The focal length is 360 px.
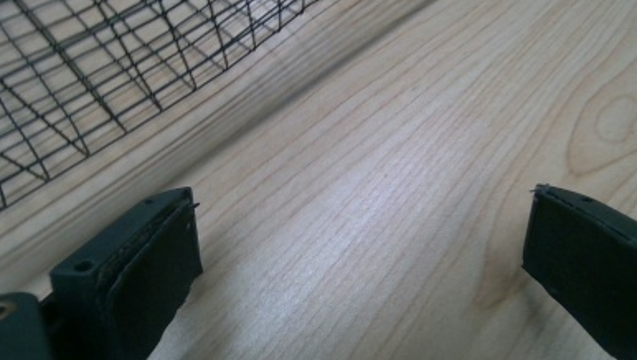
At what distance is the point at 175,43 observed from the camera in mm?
133

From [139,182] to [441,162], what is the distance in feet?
0.34

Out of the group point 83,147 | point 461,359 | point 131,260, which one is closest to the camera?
point 131,260

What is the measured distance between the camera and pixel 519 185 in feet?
0.39

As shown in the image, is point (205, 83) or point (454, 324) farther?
point (205, 83)

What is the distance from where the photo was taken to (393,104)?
13.4 centimetres

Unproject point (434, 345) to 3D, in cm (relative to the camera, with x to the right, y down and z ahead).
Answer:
(3.2, 4.6, 9.7)

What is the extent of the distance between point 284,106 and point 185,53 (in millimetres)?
50

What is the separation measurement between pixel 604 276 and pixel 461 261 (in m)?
0.04

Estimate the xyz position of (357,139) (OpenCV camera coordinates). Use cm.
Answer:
(1.4, -1.4, 12.7)

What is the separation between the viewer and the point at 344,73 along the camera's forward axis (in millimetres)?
141

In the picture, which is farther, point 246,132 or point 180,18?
point 180,18

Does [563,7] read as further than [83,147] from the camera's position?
Yes

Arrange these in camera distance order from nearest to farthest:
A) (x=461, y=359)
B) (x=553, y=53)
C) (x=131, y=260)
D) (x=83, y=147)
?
(x=131, y=260)
(x=461, y=359)
(x=83, y=147)
(x=553, y=53)

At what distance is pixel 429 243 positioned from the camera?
11.0 centimetres

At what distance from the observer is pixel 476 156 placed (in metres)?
0.12

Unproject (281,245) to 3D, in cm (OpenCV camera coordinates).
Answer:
(-1.1, 2.0, 11.0)

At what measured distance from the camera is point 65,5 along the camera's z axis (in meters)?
0.16

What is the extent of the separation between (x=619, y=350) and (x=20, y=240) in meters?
0.15

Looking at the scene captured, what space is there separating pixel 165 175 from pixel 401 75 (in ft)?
0.31

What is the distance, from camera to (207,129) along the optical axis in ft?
0.42

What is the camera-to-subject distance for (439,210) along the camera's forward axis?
4.53 inches

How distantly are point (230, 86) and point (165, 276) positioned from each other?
84 mm
